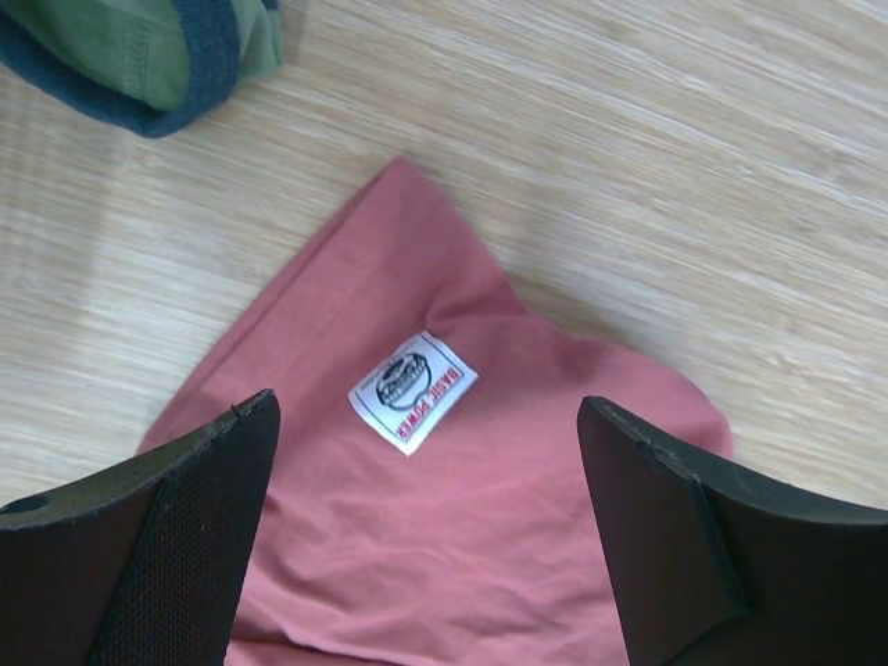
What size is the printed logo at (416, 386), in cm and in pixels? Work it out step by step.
Real span: about 4.7 cm
Endpoints: (374, 429), (452, 351)
Apparent span = sqrt((452 - 374)^2 + (429 - 351)^2) = 110 px
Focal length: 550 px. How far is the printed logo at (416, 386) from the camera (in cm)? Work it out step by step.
Distance = focal length * real span / apparent span = 550 * 4.7 / 110 = 23.5 cm
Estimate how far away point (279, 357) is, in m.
0.218
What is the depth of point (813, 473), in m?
0.258
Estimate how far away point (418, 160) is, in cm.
20.2
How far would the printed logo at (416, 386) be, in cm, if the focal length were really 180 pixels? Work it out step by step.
Distance = focal length * real span / apparent span = 180 * 4.7 / 110 = 7.7 cm
